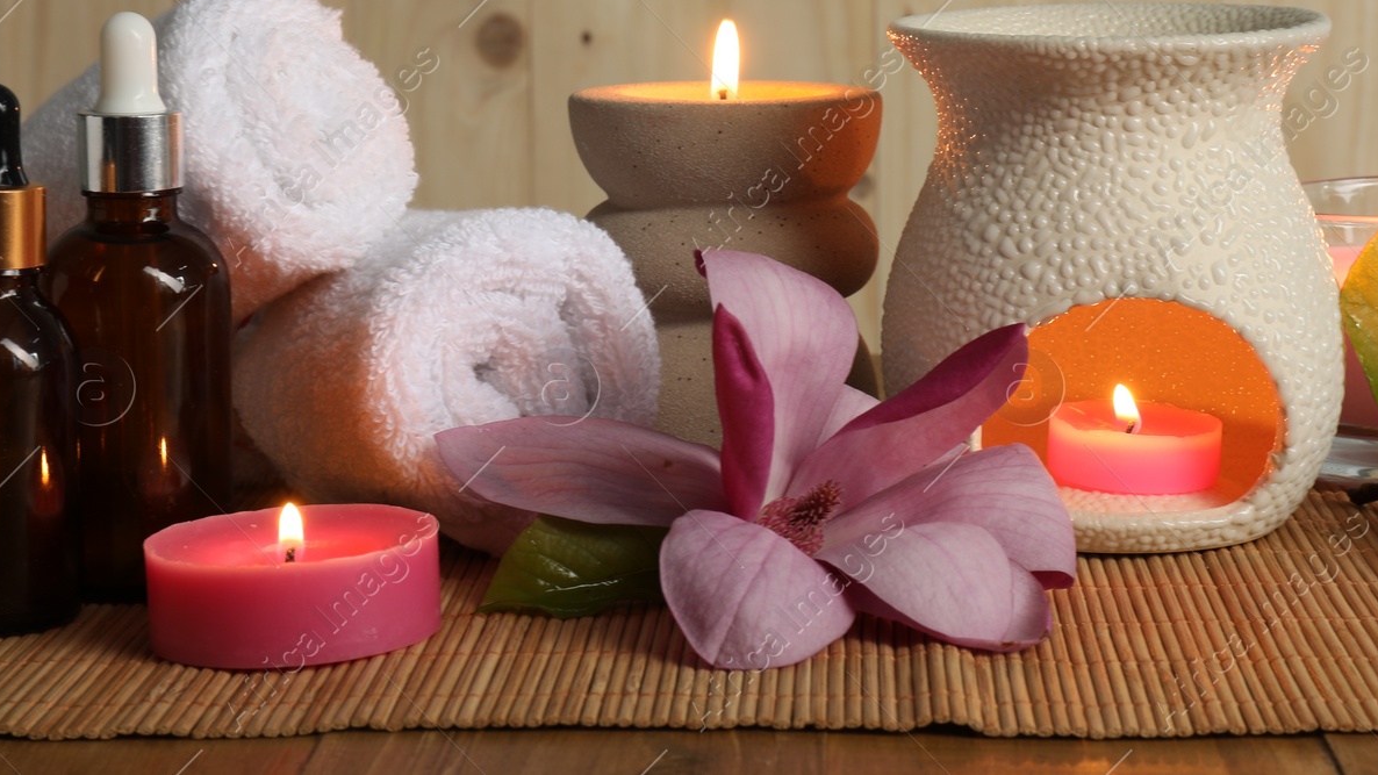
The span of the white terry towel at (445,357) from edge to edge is 8.1 cm.
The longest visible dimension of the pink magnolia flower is 11.6 cm.
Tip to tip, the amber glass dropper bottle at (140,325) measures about 10.9 cm.
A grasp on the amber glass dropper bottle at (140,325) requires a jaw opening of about 2.9 cm.
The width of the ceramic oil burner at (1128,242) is 9.0 cm.
